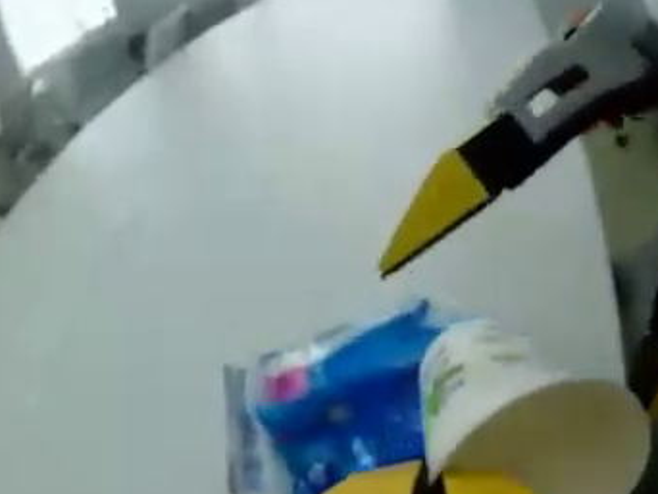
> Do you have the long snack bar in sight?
No
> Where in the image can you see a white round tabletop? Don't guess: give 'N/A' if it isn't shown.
<179, 264>
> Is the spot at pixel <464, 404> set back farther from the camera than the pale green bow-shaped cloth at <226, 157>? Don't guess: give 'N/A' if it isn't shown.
N/A
